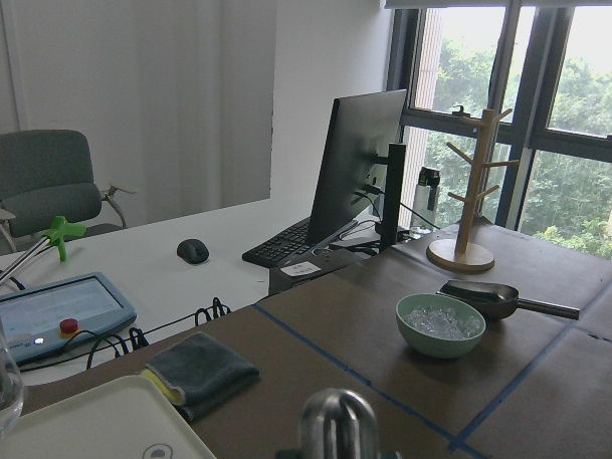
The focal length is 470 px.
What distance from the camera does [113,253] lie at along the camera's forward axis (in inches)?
48.35

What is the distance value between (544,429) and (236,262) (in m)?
0.81

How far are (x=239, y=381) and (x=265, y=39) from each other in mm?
1986

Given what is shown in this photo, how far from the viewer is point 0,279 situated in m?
1.00

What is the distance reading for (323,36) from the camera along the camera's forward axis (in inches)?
97.19

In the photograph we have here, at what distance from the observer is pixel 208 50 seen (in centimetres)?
242.4

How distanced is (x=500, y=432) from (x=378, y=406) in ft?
0.50

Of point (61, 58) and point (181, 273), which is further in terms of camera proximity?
point (61, 58)

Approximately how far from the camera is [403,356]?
0.72 metres

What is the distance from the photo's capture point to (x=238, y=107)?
98.06 inches

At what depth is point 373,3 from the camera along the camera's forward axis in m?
2.71

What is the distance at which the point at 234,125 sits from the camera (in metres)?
2.54

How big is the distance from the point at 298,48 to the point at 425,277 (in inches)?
68.51

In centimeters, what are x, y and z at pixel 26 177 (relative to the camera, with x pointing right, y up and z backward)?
(-120.5, 22.6, -201.2)

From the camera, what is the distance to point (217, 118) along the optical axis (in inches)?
101.35

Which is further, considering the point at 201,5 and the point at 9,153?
the point at 201,5

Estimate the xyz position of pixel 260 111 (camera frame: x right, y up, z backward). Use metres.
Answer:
(-0.232, 0.604, -2.397)

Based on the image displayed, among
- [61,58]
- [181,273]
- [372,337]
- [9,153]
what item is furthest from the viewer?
[61,58]

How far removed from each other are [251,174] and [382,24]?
1.24 m

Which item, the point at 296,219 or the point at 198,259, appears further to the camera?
the point at 296,219

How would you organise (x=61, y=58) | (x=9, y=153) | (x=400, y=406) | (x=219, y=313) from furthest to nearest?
1. (x=61, y=58)
2. (x=9, y=153)
3. (x=219, y=313)
4. (x=400, y=406)

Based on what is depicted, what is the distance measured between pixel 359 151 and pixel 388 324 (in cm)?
44.6

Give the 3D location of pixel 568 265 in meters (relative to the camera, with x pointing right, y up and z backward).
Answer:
(0.607, -0.084, -1.081)
